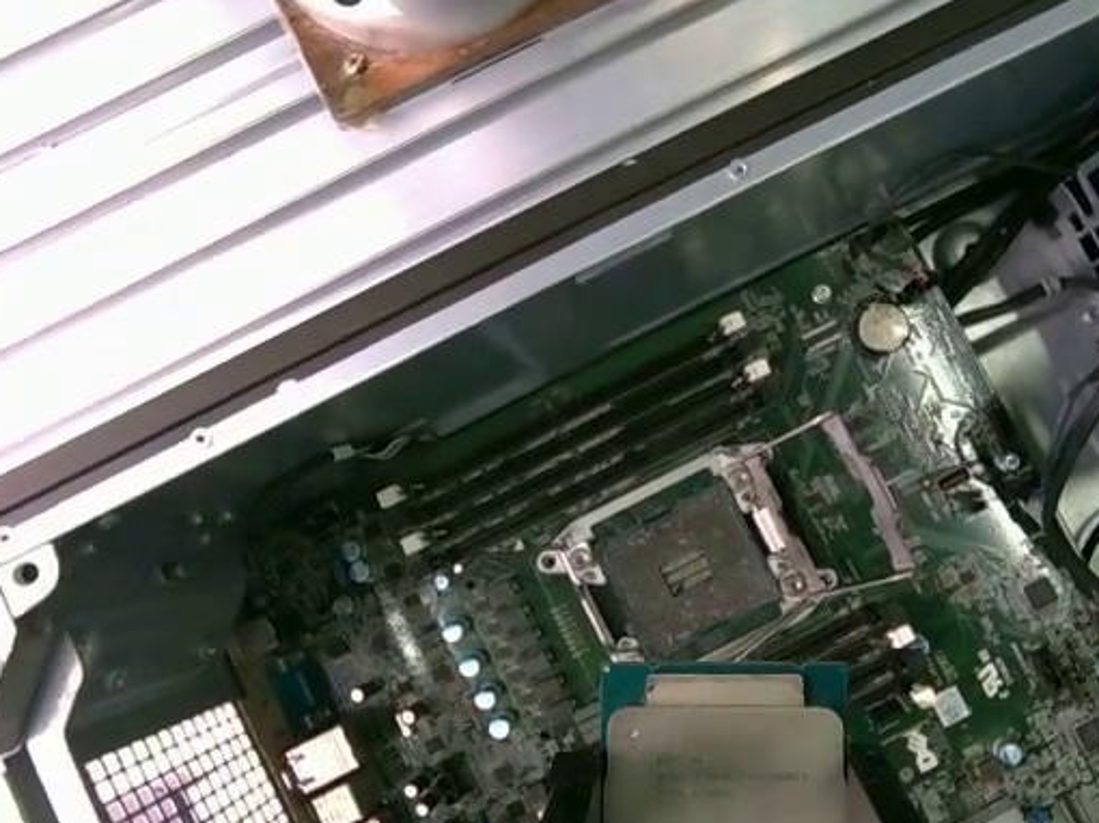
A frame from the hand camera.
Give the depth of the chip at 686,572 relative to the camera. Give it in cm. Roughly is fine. 34 cm
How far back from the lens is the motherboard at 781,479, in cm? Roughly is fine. 34 cm
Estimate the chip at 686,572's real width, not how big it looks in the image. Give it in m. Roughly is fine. 0.06 m
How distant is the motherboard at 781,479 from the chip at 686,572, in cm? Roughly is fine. 5 cm
